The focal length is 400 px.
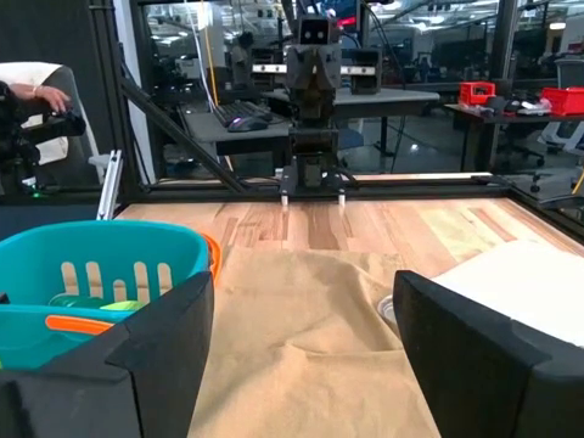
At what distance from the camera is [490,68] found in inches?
136.40

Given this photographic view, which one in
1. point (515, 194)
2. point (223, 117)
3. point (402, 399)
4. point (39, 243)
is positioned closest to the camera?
point (402, 399)

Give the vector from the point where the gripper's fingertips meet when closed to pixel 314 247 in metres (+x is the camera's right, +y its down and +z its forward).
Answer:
(0.027, 0.023, 0.461)

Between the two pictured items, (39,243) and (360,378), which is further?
(39,243)

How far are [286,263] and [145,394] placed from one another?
1.521 ft

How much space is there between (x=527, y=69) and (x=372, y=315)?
12.161 feet

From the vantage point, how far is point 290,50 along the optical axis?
21.08 inches

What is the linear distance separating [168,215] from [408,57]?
339.8cm

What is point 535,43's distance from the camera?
10.688 ft

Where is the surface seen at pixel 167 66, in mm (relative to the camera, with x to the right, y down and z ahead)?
(-1154, -1411, 3576)

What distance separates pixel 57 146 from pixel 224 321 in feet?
5.574

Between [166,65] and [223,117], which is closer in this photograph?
[223,117]

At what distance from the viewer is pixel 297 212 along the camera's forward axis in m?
0.708

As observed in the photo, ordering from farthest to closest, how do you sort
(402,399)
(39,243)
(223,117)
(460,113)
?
1. (460,113)
2. (223,117)
3. (39,243)
4. (402,399)

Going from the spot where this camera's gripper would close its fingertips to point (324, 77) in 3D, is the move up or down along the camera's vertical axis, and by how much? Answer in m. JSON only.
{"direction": "up", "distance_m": 0.206}

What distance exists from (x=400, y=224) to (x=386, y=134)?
3136 millimetres

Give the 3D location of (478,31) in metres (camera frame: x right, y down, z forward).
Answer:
(1.584, -1.600, 3.424)

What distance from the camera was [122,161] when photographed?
0.746 metres

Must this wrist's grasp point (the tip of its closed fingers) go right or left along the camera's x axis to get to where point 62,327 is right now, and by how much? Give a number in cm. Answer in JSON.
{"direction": "left", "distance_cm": 15.1}

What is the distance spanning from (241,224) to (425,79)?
3.409 m

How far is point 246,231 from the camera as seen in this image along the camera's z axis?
62.8 cm

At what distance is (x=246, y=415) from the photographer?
29.1 cm

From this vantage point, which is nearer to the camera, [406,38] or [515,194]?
[515,194]

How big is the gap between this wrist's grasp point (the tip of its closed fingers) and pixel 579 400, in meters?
0.066

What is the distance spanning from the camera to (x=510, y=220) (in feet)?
2.139

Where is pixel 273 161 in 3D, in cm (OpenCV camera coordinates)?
(-5.9, -17.5, 120.0)

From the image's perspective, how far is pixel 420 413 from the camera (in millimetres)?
298
